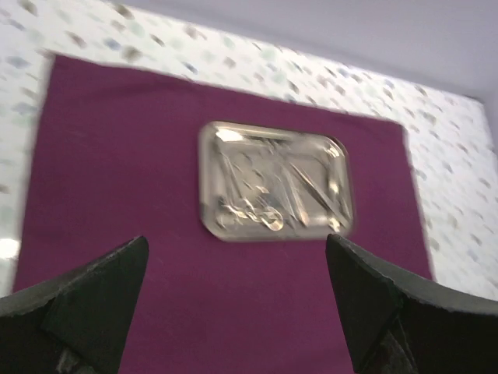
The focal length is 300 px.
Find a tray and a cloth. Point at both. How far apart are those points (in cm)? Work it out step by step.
Tray: at (272, 181), depth ≈ 44.3 cm
Cloth: at (117, 156), depth ≈ 36.3 cm
Offset across the image ≈ 19.4 cm
Depth offset = 44.3 - 36.3 = 8.0 cm
Distance = sqrt(offset across the image^2 + depth offset^2) = sqrt(19.4^2 + 8.0^2) = 21.0 cm
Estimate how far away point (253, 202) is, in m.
0.421
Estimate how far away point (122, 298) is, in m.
0.117
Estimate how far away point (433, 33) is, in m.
0.528
